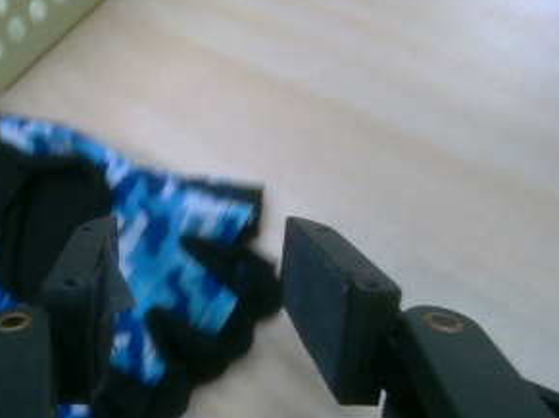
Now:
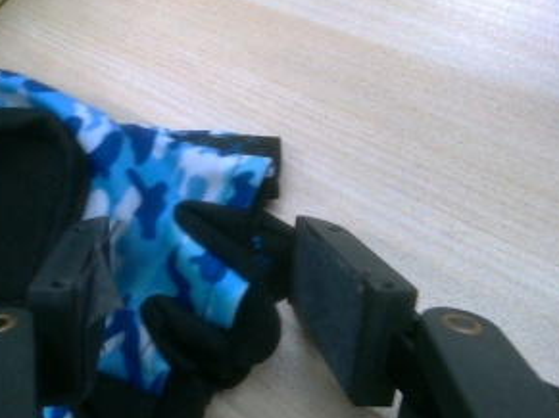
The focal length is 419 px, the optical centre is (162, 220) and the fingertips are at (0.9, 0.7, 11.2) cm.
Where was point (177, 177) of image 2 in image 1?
[181, 212]
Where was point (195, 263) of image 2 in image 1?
[196, 280]
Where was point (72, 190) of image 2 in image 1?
[96, 214]
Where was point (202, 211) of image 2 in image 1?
[198, 242]
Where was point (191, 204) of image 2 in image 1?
[190, 236]
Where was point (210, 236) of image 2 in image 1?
[209, 258]
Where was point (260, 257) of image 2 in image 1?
[243, 281]
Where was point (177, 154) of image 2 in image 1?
[182, 193]
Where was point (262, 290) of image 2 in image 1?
[245, 306]
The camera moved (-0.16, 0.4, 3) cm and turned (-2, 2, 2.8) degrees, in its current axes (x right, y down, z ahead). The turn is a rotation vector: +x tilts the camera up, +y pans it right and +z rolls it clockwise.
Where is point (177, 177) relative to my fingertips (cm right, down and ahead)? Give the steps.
Same point in image 1: (181, 212)
Lens distortion: small
With the camera's turn undone = (181, 212) rotated by (2, -2, -2.8) degrees = (166, 197)
Disparity in y = 197 - 177 = 20 px
Pixels from centre = 197 - 220 = -23 px
Depth = (focal length * move down - pixels from centre * move ahead) / disparity = (419 * 0.4 - (-23) * 3) / 20 = (167.6 - (-69)) / 20 = 236.6 / 20 = 11.8 cm
Right of the camera = (x - centre x) * depth / focal length = (177 - 162) * 11.8 / 419 = 0.4 cm
Down from the camera = (y - centre y) * depth / focal length = (177 - 220) * 11.8 / 419 = -1.2 cm
From the fingertips = (right, down, depth) - fingertips = (0.4, -1.2, 11.8) - (0.9, 0.7, 11.2) = (-0.5, -1.9, 0.6) cm
If I closed now, would that point be between the fingertips? maybe
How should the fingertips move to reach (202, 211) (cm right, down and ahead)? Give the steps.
Same point in image 1: (198, 242)
Lens distortion: small, but there's too little parallax to triangulate reliably
Estimated depth ~ 11.0 cm
Right of the camera = (x - centre x) * depth / focal length = (202 - 162) * 11.0 / 419 = 1.1 cm
Down from the camera = (y - centre y) * depth / focal length = (211 - 220) * 11.0 / 419 = -0.2 cm
From the fingertips = (right, down, depth) - fingertips = (1.1, -0.2, 11.0) - (0.9, 0.7, 11.2) = (0.2, -0.9, -0.2) cm
If I closed now, would that point be between the fingertips? yes
